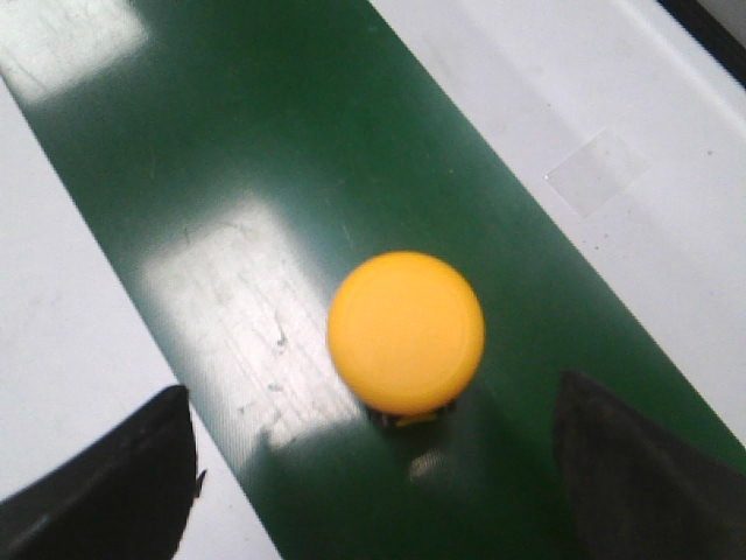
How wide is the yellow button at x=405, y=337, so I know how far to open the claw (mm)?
About 37 millimeters.
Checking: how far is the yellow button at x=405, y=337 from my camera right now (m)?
Its depth is about 0.133 meters.
